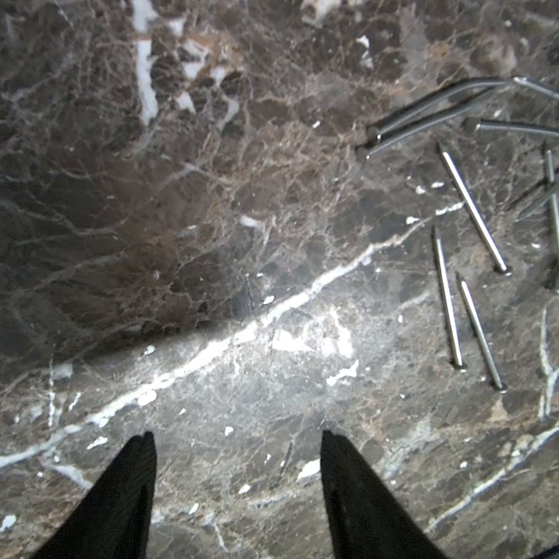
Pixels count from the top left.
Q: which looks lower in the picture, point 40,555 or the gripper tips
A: point 40,555
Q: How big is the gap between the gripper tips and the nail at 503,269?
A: 159 millimetres
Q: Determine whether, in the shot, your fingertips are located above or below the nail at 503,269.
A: below
